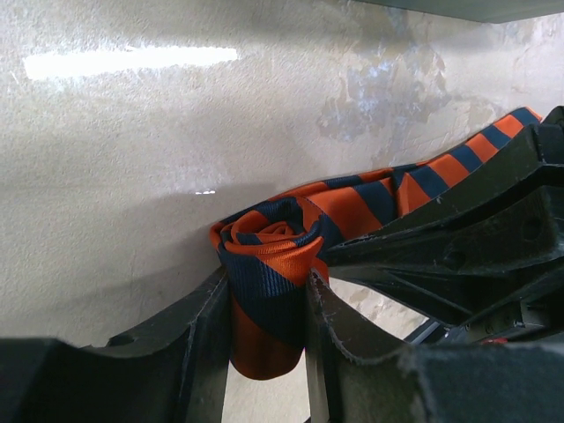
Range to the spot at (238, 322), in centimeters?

12.1

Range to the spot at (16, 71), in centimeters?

10.7

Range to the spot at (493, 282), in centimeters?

14.7

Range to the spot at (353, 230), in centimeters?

19.8

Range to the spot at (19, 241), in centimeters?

11.6

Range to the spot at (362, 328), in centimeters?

8.0

